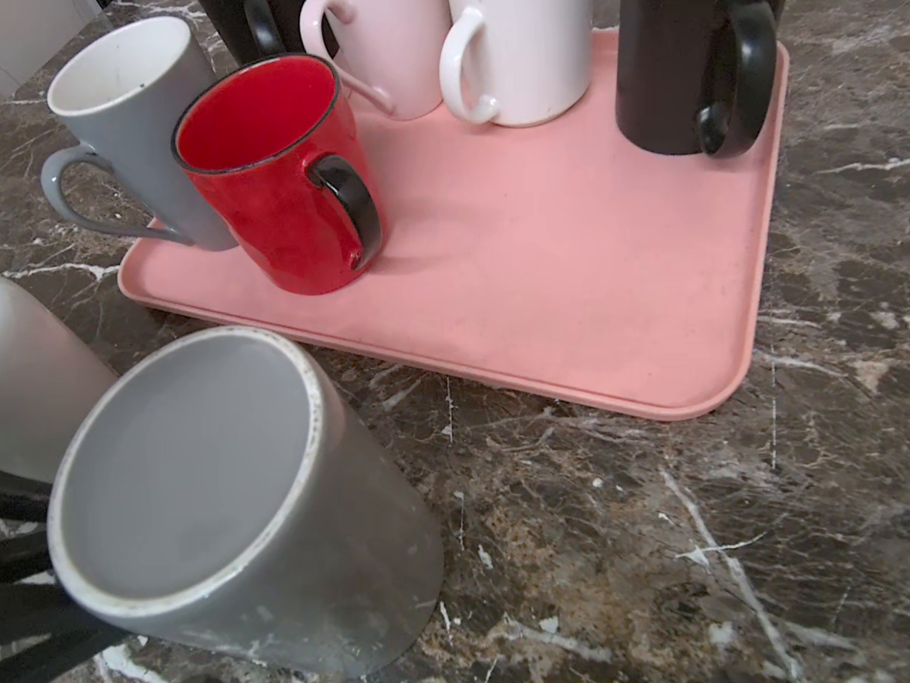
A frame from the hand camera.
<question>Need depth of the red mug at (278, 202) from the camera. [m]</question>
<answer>Roughly 0.248 meters.</answer>
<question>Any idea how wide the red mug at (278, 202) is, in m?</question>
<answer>Somewhere near 0.076 meters.</answer>
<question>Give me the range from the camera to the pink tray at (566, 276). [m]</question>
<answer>About 0.277 meters from the camera.</answer>
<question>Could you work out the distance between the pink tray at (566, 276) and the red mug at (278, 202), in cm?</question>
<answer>My estimate is 14.9 centimeters.</answer>
